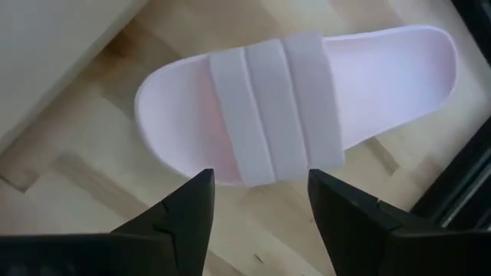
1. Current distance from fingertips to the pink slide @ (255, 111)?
6.8 centimeters
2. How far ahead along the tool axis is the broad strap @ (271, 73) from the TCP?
6.9 centimeters
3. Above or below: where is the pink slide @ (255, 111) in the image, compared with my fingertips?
above
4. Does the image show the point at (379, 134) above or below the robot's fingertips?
above
